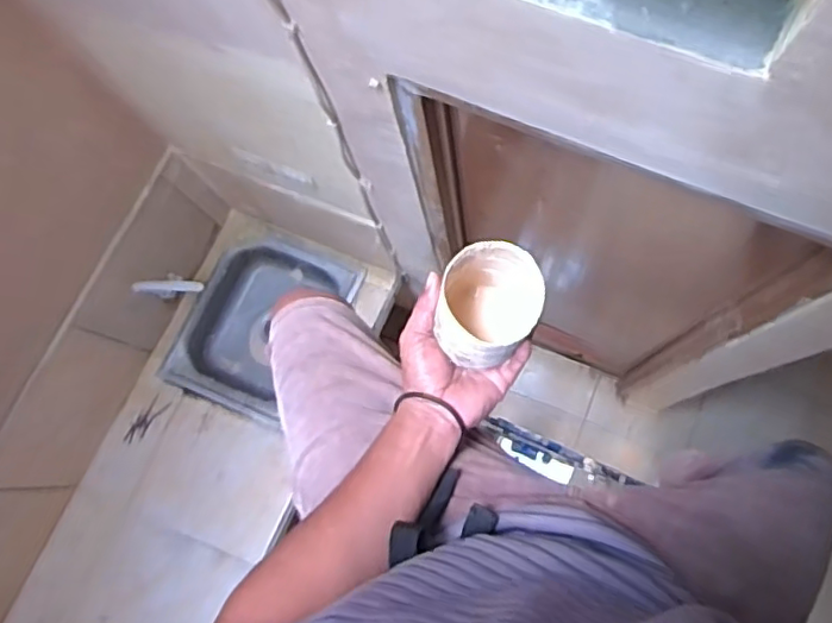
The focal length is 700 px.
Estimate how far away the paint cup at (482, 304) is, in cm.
63.8
